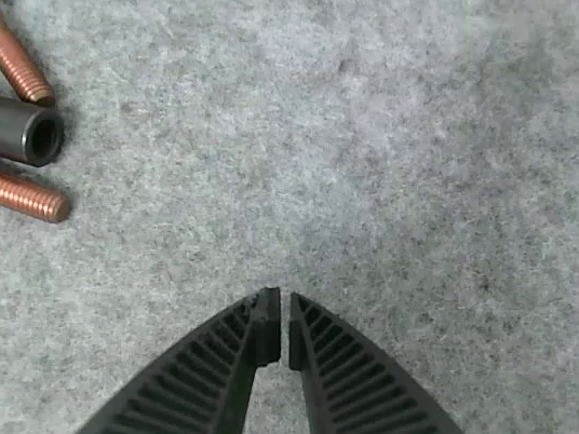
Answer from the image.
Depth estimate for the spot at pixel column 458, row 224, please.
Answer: ~5.7 inches
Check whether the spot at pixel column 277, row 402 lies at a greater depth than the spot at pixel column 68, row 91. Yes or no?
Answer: no
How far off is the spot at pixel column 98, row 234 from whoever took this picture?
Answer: ~5.9 inches
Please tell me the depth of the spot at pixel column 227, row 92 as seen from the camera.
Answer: ~6.2 inches
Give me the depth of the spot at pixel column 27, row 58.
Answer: ~6.2 inches
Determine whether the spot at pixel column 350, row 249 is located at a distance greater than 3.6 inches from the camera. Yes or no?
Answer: yes
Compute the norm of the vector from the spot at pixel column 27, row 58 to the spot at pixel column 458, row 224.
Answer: ~5.6 inches
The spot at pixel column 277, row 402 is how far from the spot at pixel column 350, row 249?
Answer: ~1.9 inches
